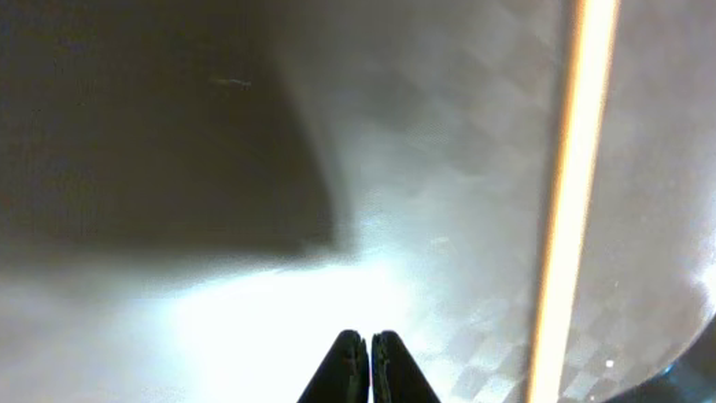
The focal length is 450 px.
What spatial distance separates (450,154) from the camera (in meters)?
0.11

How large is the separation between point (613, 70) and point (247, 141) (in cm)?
9.5

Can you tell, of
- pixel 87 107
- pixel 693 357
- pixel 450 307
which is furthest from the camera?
pixel 693 357

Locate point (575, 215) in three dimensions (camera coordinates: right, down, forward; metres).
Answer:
(0.064, 0.004, 0.130)

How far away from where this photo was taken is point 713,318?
17.1 centimetres

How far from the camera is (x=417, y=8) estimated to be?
9.5cm

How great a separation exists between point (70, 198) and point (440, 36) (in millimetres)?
84

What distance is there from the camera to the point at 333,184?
104mm

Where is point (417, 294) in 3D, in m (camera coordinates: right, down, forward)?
(0.017, 0.026, 0.124)

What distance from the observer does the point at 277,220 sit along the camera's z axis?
0.340ft

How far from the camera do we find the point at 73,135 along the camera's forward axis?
85mm

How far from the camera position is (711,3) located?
0.379 feet

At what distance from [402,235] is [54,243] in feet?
0.25

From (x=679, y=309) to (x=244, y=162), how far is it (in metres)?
0.17

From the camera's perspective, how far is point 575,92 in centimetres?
11.4

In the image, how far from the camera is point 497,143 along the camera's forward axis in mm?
113

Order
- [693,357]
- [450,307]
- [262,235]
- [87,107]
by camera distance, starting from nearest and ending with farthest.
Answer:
[87,107]
[262,235]
[450,307]
[693,357]

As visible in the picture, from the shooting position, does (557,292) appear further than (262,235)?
Yes

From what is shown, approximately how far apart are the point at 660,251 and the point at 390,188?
0.10 metres

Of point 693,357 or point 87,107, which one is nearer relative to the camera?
point 87,107

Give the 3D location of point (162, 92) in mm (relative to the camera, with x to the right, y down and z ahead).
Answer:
(-38, -21, 86)

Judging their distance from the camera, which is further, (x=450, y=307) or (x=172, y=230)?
(x=450, y=307)

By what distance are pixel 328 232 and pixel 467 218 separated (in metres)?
0.04
